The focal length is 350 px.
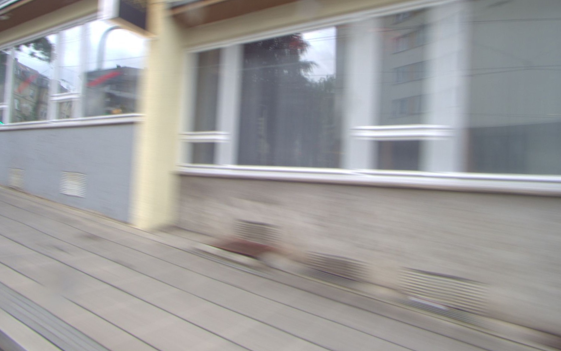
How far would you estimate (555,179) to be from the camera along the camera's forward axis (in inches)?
161

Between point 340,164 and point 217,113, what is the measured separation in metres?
2.70

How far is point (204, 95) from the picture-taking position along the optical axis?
697 cm

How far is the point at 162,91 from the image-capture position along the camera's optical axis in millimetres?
6234

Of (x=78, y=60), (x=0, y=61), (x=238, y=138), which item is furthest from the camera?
(x=0, y=61)

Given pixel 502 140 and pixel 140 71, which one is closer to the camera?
pixel 502 140

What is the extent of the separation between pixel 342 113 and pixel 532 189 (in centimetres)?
260

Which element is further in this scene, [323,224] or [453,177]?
[323,224]

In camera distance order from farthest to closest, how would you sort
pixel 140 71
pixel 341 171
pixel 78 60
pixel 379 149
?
pixel 78 60 > pixel 140 71 > pixel 341 171 > pixel 379 149

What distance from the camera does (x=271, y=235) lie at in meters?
5.49

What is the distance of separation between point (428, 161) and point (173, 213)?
14.7ft

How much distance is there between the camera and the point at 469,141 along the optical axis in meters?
4.67

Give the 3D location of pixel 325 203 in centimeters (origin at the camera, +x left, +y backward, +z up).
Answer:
(-65, -509, -39)

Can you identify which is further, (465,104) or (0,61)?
(0,61)

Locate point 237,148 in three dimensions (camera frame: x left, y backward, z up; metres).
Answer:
(0.81, -6.45, 0.48)

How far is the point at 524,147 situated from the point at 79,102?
817 cm

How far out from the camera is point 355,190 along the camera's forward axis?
4.87m

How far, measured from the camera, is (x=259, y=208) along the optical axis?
5.62 metres

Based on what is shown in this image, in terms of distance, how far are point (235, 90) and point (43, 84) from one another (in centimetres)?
647

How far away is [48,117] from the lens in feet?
28.9

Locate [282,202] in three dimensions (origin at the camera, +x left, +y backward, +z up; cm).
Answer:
(-2, -544, -40)

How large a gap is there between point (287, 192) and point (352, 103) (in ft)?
5.42

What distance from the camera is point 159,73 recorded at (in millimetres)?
6174
